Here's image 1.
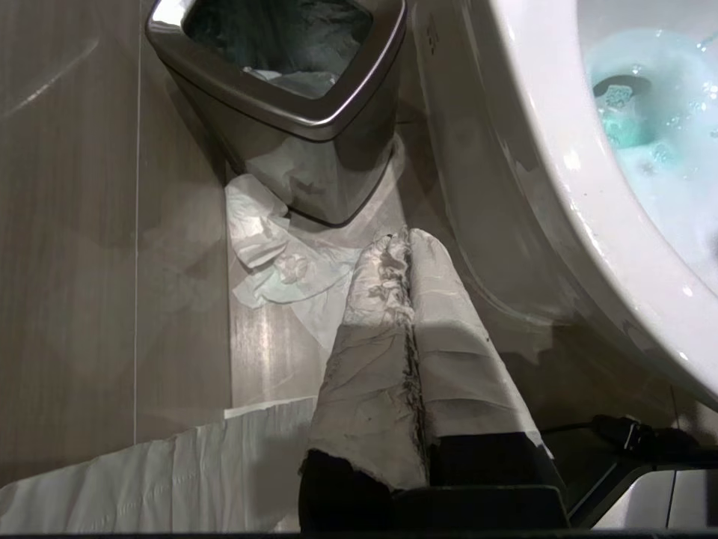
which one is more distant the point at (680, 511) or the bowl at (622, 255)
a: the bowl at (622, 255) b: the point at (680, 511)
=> b
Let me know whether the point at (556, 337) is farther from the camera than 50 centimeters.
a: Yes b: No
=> a
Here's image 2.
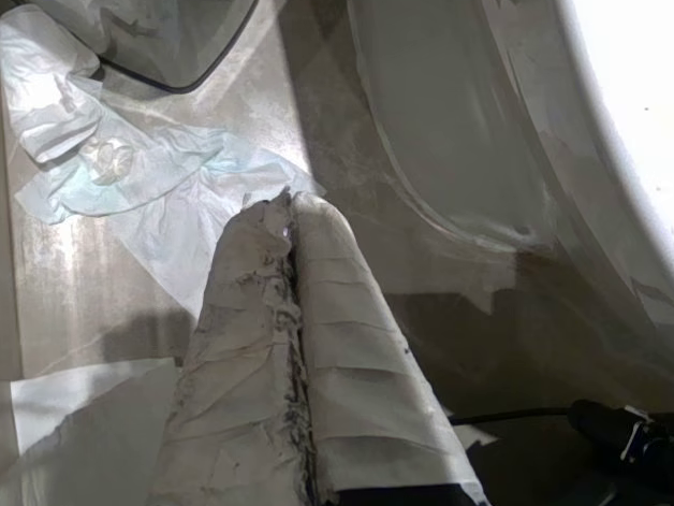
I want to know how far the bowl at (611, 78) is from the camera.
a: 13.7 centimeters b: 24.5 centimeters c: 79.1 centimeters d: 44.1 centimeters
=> b
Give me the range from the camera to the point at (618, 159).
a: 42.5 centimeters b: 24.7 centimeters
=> b
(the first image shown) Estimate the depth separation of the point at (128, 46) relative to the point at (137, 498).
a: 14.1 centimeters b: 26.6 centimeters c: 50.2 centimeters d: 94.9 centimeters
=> b
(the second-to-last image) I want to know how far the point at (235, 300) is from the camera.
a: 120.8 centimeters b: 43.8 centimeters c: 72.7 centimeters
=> c
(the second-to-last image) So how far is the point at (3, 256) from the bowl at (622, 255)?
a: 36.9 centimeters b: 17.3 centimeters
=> a
